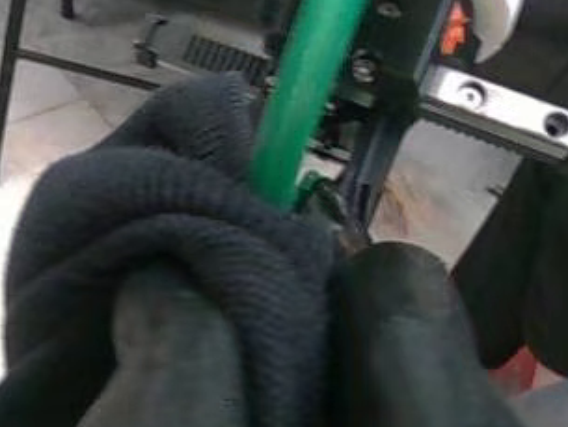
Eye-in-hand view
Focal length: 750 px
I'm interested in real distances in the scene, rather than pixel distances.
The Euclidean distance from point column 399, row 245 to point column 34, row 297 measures 4.7 centimeters.
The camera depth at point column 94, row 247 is 8.6 centimeters.
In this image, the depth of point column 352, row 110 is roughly 17.9 centimeters.
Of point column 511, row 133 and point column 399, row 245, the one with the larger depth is point column 511, row 133.
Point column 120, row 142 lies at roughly 11.0 centimeters from the camera.
